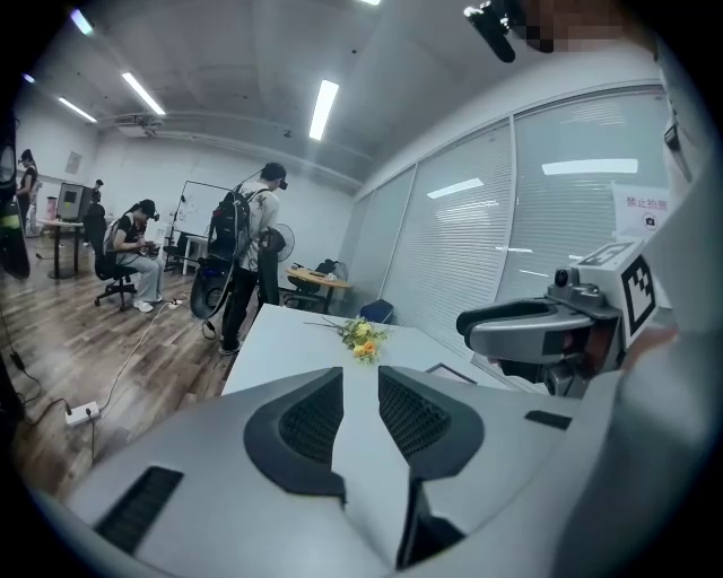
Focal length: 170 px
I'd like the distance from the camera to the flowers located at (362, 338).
About 60.8 centimeters from the camera.
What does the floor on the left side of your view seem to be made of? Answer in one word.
Wood
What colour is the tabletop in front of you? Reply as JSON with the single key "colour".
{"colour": "white"}
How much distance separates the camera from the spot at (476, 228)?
Roughly 93.5 centimeters from the viewpoint.
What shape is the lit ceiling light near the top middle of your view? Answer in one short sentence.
It is a long, narrow rectangle.
